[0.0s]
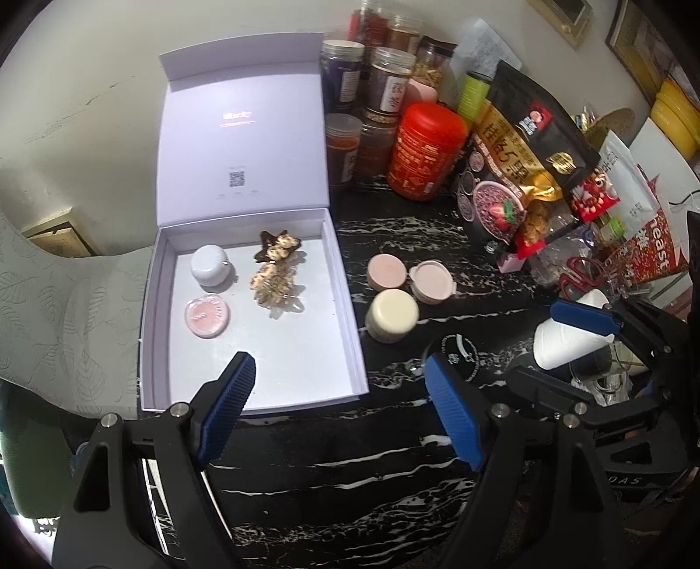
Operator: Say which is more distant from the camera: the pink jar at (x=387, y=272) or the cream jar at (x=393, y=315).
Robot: The pink jar
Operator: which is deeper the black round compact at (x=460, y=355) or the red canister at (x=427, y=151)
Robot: The red canister
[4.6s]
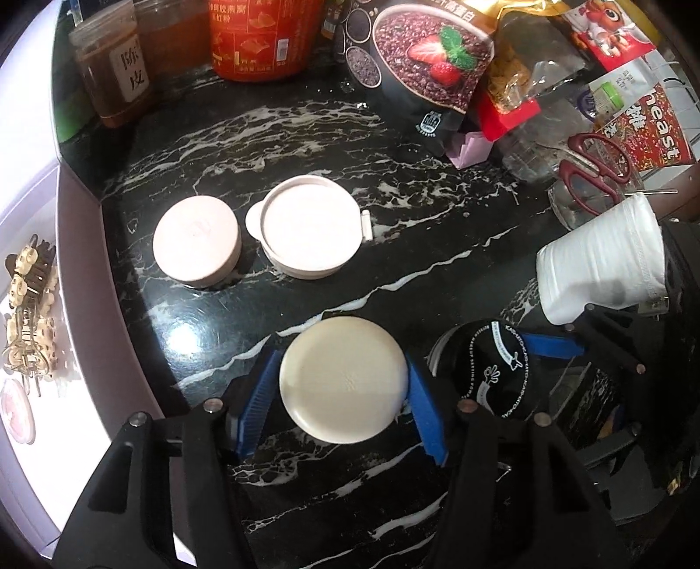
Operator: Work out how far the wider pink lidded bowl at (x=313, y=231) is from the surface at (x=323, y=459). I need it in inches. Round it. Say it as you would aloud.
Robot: Five inches
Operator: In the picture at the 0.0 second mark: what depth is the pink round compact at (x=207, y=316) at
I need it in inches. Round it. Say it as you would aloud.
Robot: Eleven inches
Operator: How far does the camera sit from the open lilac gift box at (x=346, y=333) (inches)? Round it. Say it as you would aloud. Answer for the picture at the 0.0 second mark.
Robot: Eleven inches
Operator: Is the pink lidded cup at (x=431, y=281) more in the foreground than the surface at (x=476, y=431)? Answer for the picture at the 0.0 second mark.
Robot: No
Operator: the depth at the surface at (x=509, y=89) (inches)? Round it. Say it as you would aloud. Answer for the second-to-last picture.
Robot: Eleven inches
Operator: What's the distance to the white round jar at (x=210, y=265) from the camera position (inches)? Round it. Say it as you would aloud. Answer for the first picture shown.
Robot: Eleven inches
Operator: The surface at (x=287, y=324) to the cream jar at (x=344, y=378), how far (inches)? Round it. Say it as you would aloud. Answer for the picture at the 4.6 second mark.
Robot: Two inches
